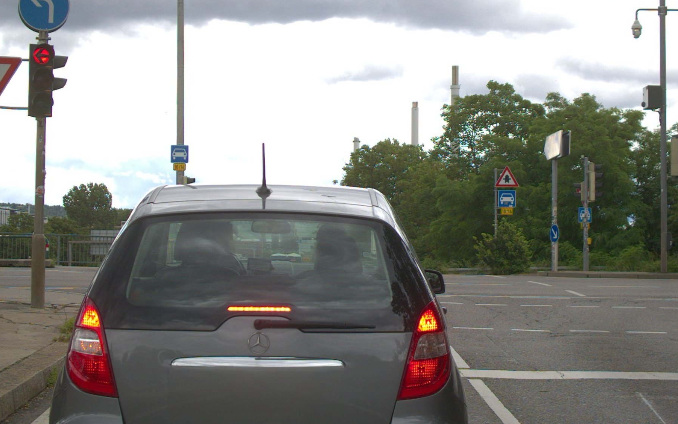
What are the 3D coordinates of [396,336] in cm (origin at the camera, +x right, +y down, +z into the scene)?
(23, 49, 510)

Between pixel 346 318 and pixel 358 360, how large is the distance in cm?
35

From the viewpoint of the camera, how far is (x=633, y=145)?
187 feet

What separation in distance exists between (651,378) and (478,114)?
62493mm

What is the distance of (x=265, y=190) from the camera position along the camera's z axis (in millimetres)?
6065

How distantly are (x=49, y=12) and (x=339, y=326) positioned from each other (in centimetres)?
1114

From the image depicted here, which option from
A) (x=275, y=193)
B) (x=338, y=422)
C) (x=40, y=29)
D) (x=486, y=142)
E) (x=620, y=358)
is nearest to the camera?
(x=338, y=422)

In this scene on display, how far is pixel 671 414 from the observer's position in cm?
937

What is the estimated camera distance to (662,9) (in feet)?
96.7

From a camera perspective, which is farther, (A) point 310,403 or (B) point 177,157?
(B) point 177,157

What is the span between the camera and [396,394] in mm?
5104

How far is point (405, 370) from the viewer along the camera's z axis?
5104 mm

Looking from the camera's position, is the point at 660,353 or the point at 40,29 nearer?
the point at 660,353

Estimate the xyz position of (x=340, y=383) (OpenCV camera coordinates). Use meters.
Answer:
(0.01, 0.68, 5.12)

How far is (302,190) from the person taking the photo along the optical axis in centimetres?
611

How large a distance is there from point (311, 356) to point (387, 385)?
0.32 metres

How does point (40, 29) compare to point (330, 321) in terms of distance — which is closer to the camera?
point (330, 321)

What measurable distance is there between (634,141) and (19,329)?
142 ft

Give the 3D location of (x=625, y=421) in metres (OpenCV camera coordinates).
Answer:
(2.01, 1.46, 9.09)

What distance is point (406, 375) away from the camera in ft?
16.7

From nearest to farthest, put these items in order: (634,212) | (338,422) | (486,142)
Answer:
1. (338,422)
2. (634,212)
3. (486,142)

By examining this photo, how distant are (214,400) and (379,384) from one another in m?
0.65

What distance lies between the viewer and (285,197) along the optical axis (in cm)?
572
